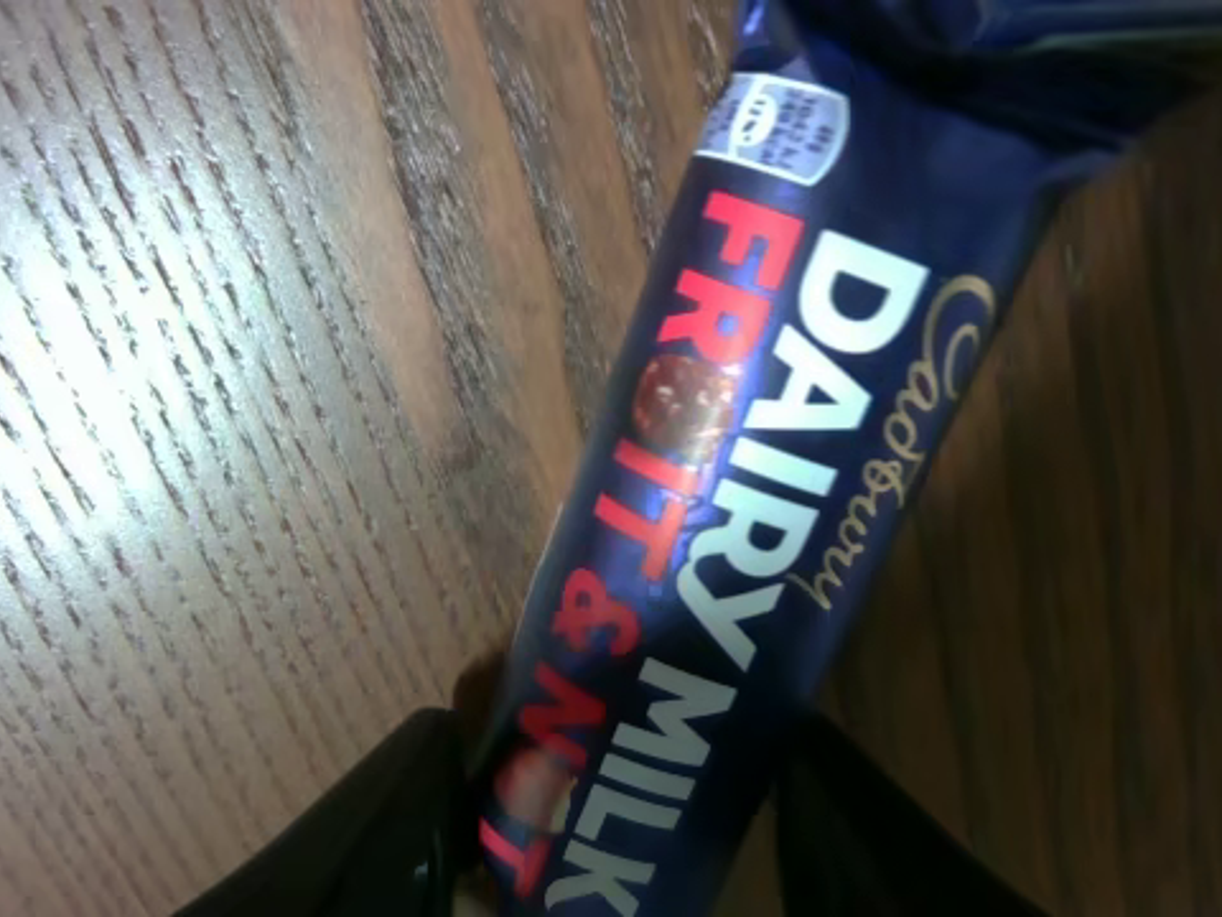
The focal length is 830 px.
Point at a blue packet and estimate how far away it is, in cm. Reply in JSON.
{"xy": [892, 156], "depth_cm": 7.0}
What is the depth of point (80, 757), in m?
0.102
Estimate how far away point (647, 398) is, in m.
0.078
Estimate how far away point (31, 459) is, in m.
0.090
